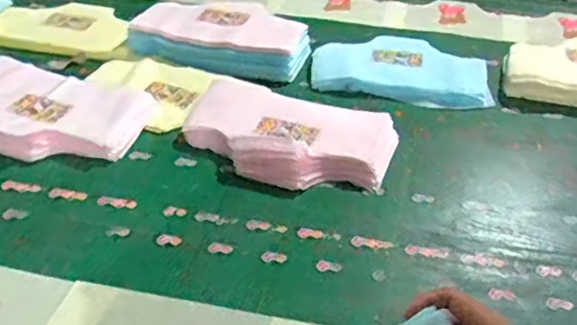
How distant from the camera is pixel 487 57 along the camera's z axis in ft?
3.58

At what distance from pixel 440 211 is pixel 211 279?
1.107ft

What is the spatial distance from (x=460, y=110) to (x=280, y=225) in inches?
15.55

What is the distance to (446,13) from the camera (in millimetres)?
1214

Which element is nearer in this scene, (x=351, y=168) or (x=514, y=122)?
(x=351, y=168)

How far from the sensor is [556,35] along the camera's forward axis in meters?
1.20

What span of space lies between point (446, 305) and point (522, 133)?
577 millimetres

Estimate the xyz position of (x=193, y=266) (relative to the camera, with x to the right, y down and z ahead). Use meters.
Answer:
(-0.125, 0.137, 0.808)

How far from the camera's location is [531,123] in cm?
97.5

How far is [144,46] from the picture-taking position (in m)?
1.12

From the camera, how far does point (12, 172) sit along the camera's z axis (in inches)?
36.95

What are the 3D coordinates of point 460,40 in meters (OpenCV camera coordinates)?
(0.353, -0.249, 1.158)

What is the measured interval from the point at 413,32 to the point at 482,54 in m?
0.16

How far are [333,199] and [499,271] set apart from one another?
0.26 metres

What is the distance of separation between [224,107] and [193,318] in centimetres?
36.1

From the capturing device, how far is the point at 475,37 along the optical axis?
1.19 m

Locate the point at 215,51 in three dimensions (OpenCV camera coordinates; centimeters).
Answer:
(-13.2, -20.3, 107.8)

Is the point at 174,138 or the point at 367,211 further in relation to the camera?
the point at 174,138

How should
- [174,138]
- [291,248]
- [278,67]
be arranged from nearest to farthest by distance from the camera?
[291,248]
[174,138]
[278,67]

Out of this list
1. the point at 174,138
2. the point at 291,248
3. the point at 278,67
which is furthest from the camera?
the point at 278,67

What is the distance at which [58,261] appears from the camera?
0.83m

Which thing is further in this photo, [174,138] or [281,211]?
[174,138]

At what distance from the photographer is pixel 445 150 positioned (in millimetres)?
942
